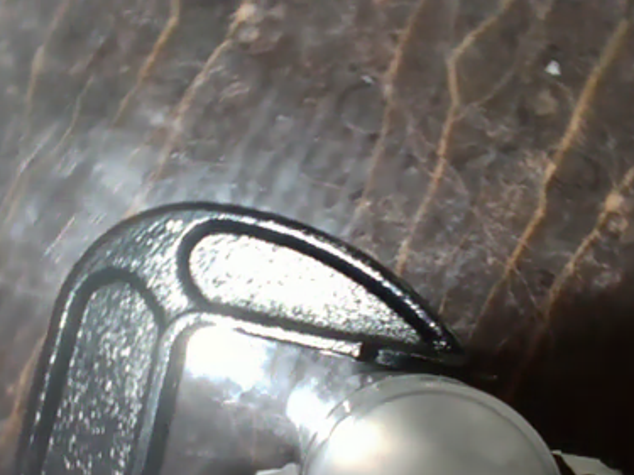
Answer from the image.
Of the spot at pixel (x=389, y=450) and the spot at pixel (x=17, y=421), the spot at pixel (x=17, y=421) is lower.
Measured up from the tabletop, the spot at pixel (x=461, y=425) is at 3.0 inches.
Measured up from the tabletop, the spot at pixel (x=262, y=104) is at 0.0 inches.
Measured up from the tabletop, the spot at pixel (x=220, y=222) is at 0.6 inches.
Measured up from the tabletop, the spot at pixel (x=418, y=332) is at 0.7 inches.
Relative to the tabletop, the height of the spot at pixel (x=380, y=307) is 0.7 inches.
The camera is 10.6 inches above the tabletop.
